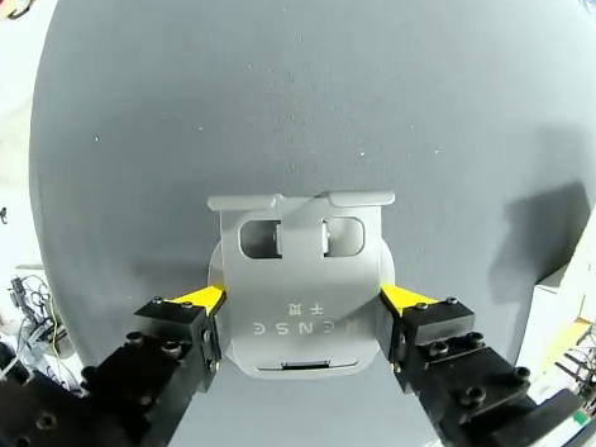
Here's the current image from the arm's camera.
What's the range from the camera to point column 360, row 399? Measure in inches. About 8.6in.
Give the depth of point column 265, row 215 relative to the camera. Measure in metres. About 0.093m.
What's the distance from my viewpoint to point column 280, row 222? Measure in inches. About 3.7in.
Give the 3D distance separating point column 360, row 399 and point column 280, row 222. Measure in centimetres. About 22.7cm.
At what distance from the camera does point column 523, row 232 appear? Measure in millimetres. About 203mm.
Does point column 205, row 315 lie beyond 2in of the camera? Yes.
